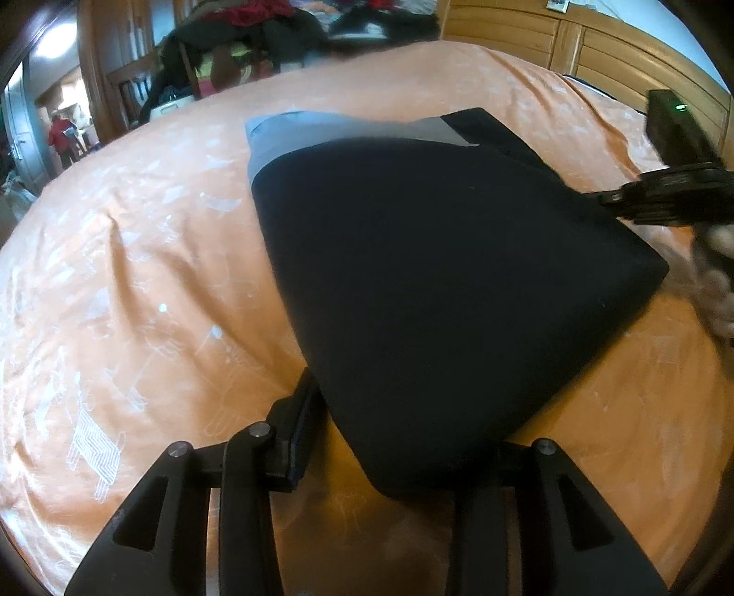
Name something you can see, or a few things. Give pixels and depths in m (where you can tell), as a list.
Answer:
- grey band (293, 133)
- orange bedspread (137, 274): 0.152 m
- black garment (440, 274): 0.107 m

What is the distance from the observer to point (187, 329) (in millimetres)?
129

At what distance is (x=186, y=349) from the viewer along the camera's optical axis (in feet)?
0.401

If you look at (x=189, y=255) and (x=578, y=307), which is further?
(x=189, y=255)

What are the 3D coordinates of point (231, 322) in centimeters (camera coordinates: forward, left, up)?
(13.6, 6.9, -0.8)

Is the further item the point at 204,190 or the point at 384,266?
the point at 204,190

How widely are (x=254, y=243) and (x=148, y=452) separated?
0.141m

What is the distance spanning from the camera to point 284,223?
15.1cm

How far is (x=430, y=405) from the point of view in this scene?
7.8 cm

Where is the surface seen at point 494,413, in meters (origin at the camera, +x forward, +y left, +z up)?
(0.073, -0.038, -0.031)

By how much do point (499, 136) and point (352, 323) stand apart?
270 mm

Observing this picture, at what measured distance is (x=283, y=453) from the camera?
6.9cm

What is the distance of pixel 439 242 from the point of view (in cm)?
11.8

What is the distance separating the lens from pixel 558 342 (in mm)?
84

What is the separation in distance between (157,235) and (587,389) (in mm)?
309

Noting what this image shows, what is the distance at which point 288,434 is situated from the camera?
7.5 centimetres

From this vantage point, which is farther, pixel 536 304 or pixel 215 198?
pixel 215 198

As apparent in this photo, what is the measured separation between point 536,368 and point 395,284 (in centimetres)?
6.0
